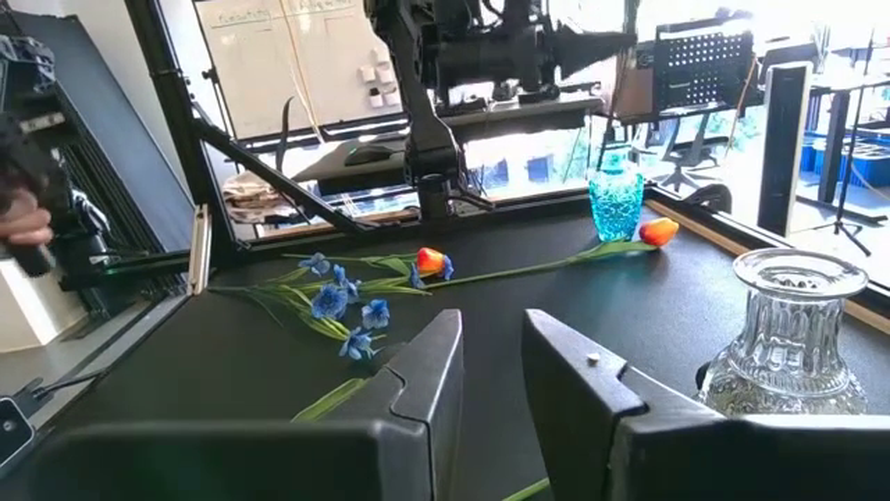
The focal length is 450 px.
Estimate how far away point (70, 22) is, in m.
2.64
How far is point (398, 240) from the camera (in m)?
0.75
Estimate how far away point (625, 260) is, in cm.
55.9
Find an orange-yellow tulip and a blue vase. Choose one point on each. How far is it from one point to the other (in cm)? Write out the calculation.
Orange-yellow tulip: at (661, 228), depth ≈ 57.4 cm
Blue vase: at (616, 202), depth ≈ 59.2 cm
Difference in the image plane ≈ 6.2 cm
Depth difference = 59.2 - 57.4 = 1.8 cm
Total distance = √(difference in the image plane² + depth difference²) = √(6.2² + 1.8²) = 6.5 cm
